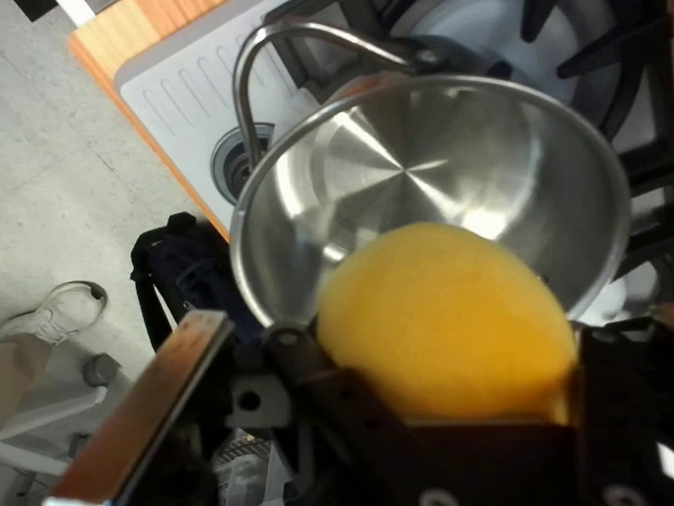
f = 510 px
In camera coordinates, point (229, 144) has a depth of 239 millimetres.
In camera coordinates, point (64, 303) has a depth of 1110 millimetres.
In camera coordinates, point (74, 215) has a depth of 1012 millimetres.
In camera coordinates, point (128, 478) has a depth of 79 millimetres.
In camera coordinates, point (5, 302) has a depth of 1151 millimetres.
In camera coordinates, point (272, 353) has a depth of 116 millimetres.
